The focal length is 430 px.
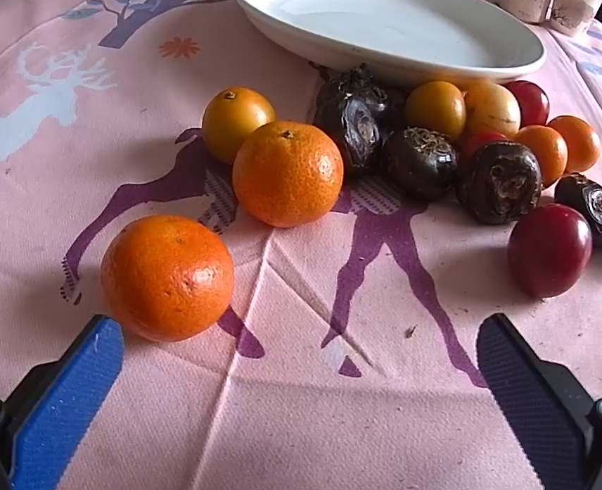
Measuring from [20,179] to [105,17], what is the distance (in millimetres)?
218

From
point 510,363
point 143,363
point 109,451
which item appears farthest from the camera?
point 143,363

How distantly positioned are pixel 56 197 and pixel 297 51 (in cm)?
17.0

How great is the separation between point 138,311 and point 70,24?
1.047ft

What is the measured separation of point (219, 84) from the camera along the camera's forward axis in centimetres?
26.0

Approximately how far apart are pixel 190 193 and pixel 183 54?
0.473ft

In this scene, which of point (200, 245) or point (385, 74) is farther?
point (385, 74)

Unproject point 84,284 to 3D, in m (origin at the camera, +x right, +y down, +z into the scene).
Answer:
(-0.088, 0.018, 0.160)

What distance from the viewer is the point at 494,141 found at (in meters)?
0.193

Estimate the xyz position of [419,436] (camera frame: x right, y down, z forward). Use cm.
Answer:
(3.9, 6.5, 13.1)

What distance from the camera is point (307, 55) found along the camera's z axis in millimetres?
253

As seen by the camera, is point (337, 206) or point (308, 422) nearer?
point (308, 422)

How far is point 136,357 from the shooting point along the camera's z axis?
0.471 feet

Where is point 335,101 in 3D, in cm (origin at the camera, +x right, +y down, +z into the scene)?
(1.7, -6.8, 19.7)

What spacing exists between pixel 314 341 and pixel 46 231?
12.9 cm

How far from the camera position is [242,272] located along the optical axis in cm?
17.3

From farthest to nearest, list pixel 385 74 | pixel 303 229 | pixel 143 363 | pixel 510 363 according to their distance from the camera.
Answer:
1. pixel 385 74
2. pixel 303 229
3. pixel 143 363
4. pixel 510 363

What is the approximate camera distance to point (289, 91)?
0.858 feet

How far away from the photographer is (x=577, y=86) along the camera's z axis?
32.5cm

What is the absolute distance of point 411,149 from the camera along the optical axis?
7.81 inches

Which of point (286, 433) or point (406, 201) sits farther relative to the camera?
point (406, 201)

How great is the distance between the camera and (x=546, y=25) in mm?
437

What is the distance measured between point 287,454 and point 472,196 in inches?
5.55
